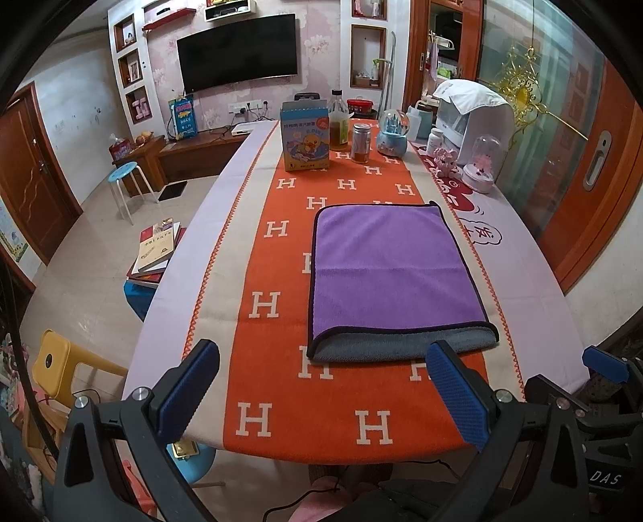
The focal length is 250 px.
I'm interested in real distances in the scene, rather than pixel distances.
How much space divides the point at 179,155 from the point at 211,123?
1.593 feet

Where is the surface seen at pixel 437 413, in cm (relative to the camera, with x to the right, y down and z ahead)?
(15.5, 18.8, 26.2)

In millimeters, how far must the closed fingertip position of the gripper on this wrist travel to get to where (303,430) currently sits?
207

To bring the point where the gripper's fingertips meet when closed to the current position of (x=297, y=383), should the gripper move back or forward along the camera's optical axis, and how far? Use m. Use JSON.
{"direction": "forward", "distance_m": 0.168}

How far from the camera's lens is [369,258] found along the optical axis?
0.426m

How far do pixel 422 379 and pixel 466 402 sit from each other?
0.863 ft

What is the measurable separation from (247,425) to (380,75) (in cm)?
242.8

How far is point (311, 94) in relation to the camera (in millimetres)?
1757

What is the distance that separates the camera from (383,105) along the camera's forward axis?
5.632 feet

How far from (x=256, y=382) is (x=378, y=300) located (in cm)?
21.6

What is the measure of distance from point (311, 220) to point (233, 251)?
0.169m

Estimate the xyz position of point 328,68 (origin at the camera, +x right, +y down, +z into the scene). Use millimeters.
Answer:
(76, -1791, 1633)

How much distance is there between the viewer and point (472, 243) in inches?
18.09

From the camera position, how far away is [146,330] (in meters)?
0.339

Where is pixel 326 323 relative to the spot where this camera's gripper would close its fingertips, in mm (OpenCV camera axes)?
(10, 39, 220)

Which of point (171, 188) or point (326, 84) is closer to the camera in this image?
point (326, 84)

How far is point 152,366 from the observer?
0.302 m

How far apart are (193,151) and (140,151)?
1.896ft

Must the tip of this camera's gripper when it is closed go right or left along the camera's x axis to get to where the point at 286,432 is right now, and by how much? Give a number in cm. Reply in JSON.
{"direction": "left", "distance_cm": 4.1}

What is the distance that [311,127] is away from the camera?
54.1cm

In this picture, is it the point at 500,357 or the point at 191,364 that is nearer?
the point at 191,364

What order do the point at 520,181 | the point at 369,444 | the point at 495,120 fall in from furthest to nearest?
the point at 520,181 > the point at 495,120 > the point at 369,444

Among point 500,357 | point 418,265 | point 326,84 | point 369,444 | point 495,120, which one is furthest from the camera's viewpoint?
point 326,84

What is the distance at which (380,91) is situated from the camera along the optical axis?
5.604ft

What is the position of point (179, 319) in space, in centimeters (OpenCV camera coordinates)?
(-23.1, 7.9, 35.5)

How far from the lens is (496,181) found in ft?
2.242

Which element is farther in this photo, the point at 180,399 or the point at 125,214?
the point at 125,214
